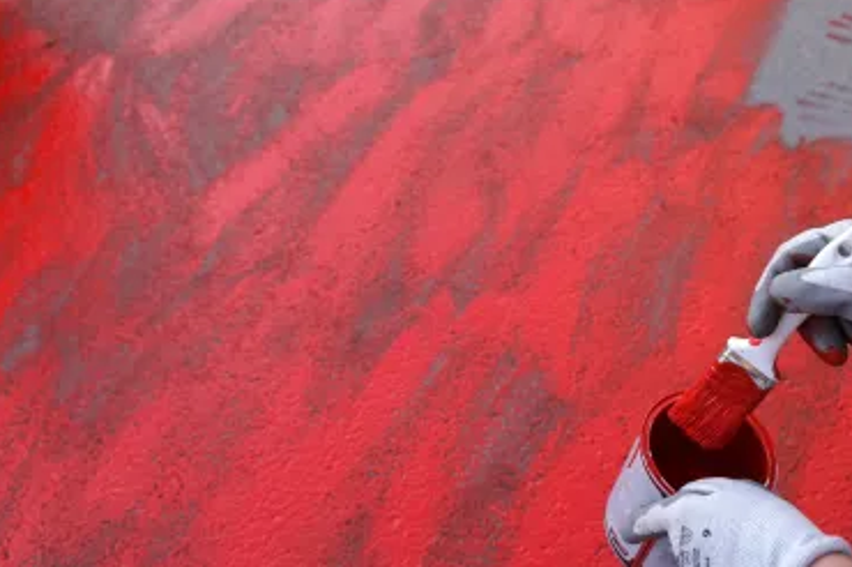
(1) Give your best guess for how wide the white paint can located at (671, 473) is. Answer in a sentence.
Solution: The width across the white paint can located at (671, 473) works out to 4.2 inches.
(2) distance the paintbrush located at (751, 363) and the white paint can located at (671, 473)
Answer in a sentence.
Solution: As the crow flies, the paintbrush located at (751, 363) to the white paint can located at (671, 473) is 5.3 inches.
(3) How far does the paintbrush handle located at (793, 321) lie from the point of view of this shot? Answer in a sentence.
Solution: The paintbrush handle located at (793, 321) is at a depth of 41.6 inches.
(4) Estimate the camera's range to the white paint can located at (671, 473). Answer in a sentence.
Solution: The white paint can located at (671, 473) lies at roughly 44.3 inches from the camera.
